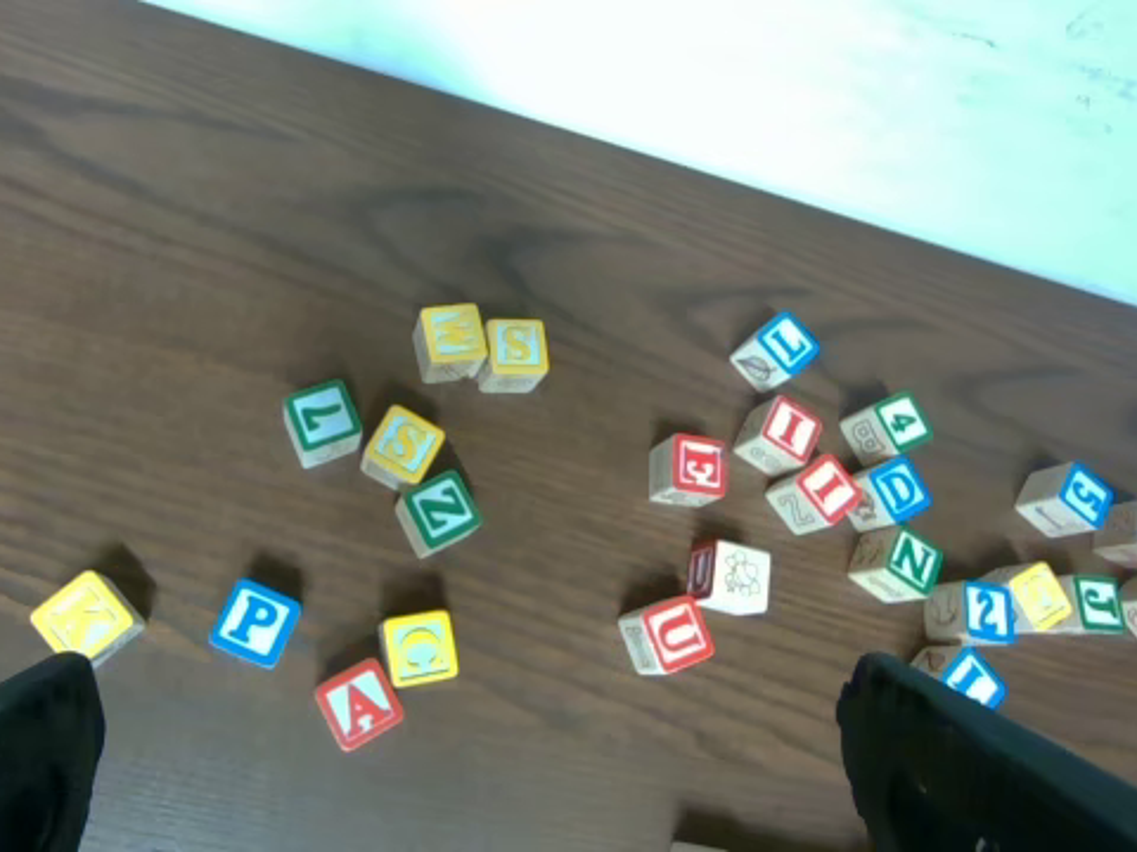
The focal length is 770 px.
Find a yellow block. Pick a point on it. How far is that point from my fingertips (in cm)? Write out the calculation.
Where the fingertips would meet: pixel (458, 698), depth ≈ 9.5 cm
Yellow block: pixel (418, 644), depth ≈ 34.2 cm
Forward = object depth - fingertip depth = 34.2 - 9.5 = 24.7 cm
Right of the fingertips ≈ -2.0 cm
Down from the fingertips ≈ 6.3 cm
Straight-line distance = sqrt(forward^2 + right^2 + down^2) = sqrt(24.7^2 + (-2.0)^2 + 6.3^2) = 25.6 cm
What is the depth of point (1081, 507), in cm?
44.0
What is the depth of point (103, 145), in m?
0.418
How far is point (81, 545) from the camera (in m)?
0.354
